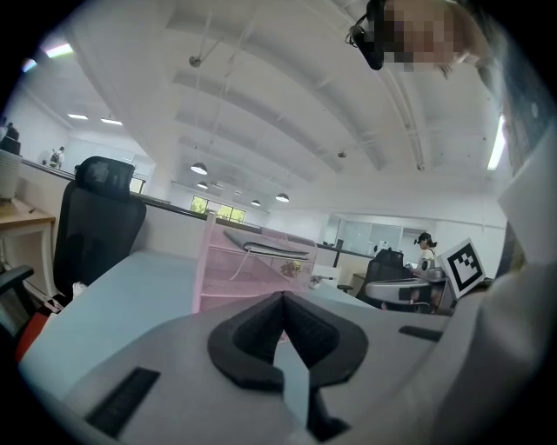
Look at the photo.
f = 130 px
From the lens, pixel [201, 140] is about 3.46 meters away.
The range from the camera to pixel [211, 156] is 4.14 meters.
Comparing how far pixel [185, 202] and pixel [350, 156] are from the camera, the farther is pixel [185, 202].
